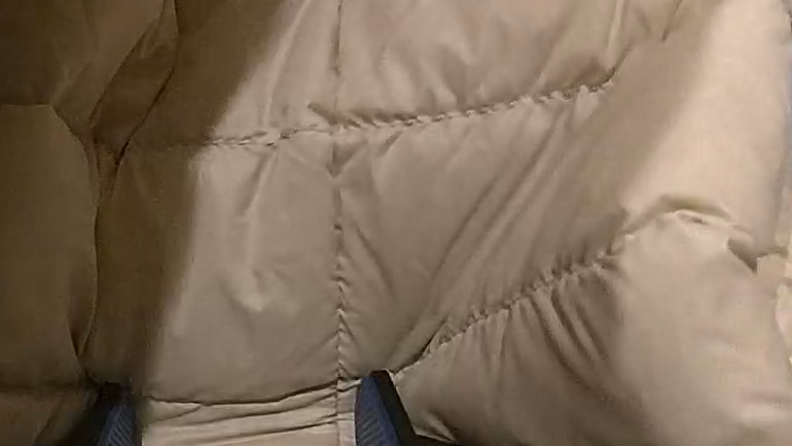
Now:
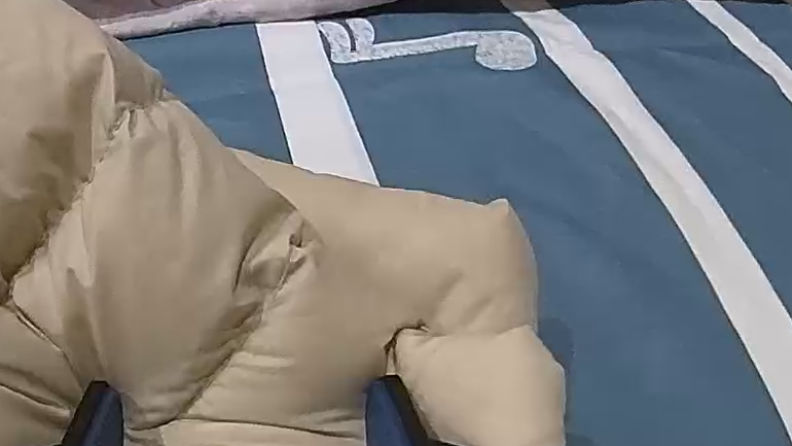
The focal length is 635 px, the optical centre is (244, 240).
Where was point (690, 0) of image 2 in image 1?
out of view
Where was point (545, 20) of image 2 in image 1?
out of view
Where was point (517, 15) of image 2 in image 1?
out of view
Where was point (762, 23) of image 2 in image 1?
out of view
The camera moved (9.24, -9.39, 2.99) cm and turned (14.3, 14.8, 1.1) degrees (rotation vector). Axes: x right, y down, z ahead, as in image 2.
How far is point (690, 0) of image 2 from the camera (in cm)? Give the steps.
In image 1: out of view, so can't triangulate
Depth ~ 29.0 cm
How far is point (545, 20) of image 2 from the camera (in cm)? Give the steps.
In image 1: out of view, so can't triangulate
Depth ~ 28.1 cm
